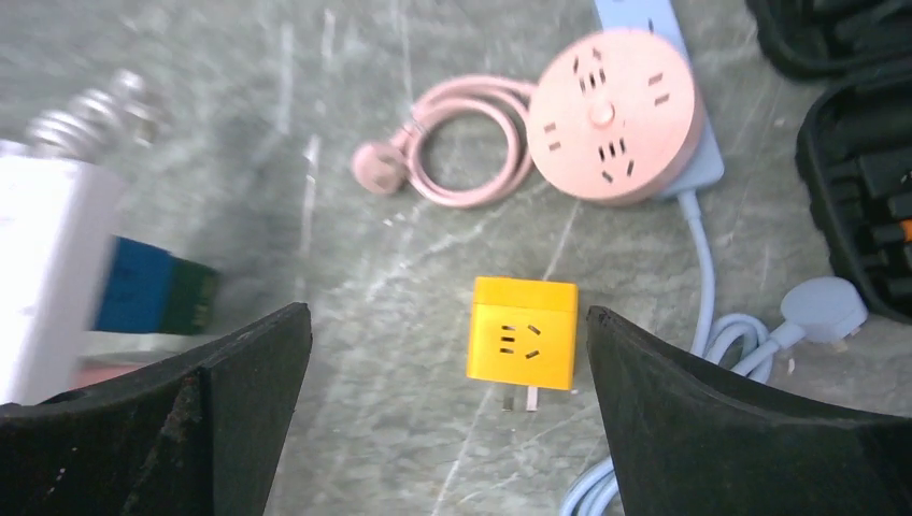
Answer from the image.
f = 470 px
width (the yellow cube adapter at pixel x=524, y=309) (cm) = 5.7
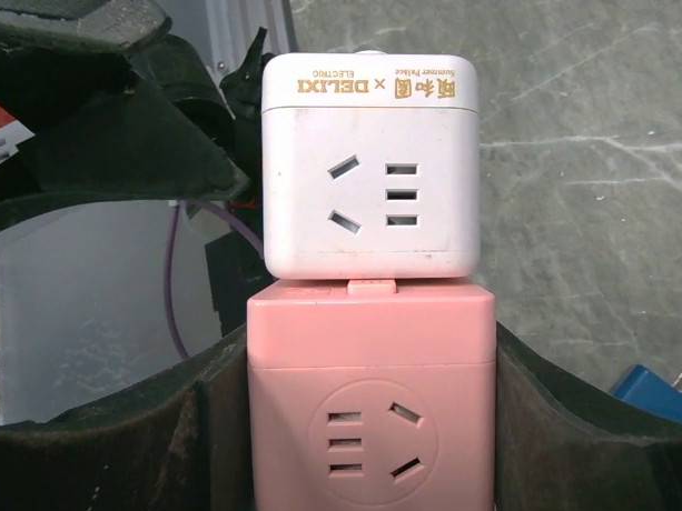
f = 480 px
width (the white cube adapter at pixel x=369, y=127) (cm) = 5.4
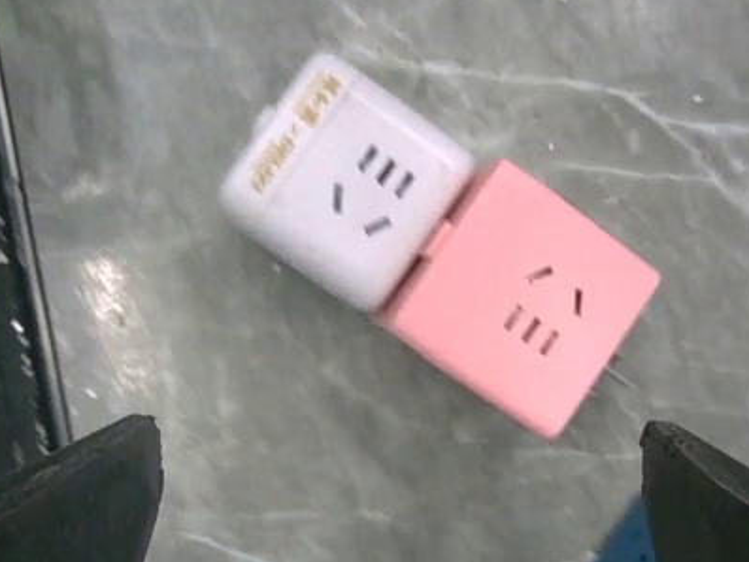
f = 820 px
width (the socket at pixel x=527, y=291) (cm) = 6.1
